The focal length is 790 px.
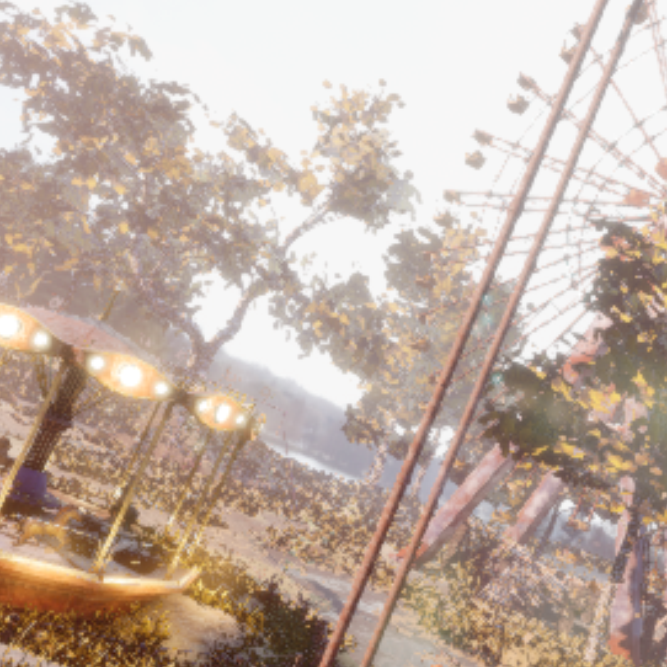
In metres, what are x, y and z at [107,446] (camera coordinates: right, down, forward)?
(-12.31, 6.57, 45.84)

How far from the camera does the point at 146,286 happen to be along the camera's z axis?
215 feet

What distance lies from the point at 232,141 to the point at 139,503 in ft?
127

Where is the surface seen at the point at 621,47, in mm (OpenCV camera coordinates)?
(4920, -4772, 13152)

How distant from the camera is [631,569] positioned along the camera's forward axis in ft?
126

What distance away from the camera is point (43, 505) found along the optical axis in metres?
16.7

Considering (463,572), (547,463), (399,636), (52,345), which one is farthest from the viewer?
(463,572)

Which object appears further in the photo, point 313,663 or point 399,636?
point 399,636

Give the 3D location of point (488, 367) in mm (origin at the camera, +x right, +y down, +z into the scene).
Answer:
(2540, 589, 12394)

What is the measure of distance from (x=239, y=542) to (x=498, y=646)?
36.5 feet

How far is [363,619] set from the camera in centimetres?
2884

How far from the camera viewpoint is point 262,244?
213ft

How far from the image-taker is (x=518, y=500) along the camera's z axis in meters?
69.2

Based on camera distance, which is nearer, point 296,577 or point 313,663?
point 313,663

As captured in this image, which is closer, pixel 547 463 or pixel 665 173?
pixel 547 463

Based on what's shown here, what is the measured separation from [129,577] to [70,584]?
1.36 meters

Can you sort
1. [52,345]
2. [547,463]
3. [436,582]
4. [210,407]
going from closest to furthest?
[52,345]
[210,407]
[547,463]
[436,582]

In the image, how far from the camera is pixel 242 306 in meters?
71.3

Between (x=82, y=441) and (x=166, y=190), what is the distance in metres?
24.1

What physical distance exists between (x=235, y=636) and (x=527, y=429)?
17276mm

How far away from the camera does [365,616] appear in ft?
96.7

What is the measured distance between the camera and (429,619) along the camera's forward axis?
104ft

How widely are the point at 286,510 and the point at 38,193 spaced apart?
31.3 meters
